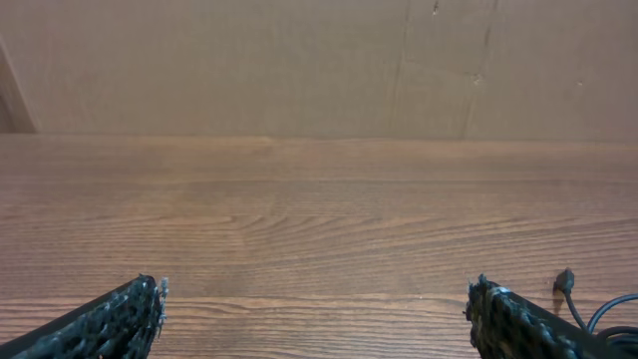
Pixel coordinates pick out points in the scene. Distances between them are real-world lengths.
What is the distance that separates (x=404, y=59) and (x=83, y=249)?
541 millimetres

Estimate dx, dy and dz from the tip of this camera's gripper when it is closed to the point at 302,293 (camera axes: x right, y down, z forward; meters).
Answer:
(-0.016, 0.073, 0.209)

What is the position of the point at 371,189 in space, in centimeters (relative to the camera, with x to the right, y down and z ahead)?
(7.3, 1.3, 46.4)

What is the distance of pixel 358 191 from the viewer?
1.512 ft

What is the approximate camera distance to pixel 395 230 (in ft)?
1.270

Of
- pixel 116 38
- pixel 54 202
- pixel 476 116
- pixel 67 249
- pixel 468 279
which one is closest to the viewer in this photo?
pixel 468 279

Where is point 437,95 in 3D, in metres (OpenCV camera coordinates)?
(0.216, -0.158, 0.598)

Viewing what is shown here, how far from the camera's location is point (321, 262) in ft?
1.114

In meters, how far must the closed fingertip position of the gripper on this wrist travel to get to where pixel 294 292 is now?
0.223

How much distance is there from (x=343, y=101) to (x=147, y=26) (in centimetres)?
35.3

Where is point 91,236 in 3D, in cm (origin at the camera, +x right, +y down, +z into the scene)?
(-25.9, 6.3, 36.3)

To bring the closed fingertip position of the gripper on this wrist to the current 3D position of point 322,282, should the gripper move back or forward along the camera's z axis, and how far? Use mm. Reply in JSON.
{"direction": "forward", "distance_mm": 220}

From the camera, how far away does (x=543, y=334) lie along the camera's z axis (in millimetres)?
67

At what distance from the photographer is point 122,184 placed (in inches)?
18.12

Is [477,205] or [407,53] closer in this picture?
[477,205]

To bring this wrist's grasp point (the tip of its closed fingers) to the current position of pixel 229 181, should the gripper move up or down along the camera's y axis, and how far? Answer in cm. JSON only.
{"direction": "up", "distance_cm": 3.2}

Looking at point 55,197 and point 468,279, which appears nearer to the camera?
point 468,279

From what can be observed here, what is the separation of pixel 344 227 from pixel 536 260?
21.3 centimetres

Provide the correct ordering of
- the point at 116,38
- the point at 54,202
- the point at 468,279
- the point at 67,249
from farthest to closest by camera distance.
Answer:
the point at 116,38
the point at 54,202
the point at 67,249
the point at 468,279

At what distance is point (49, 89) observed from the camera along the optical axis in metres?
0.574

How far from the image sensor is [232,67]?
56.4 cm

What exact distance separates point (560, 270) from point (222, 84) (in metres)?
0.559

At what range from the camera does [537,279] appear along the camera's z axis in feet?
1.069

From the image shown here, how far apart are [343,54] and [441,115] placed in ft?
0.724

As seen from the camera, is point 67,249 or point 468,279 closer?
point 468,279

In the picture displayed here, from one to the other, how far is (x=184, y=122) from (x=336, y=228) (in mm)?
391

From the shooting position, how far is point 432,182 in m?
0.486
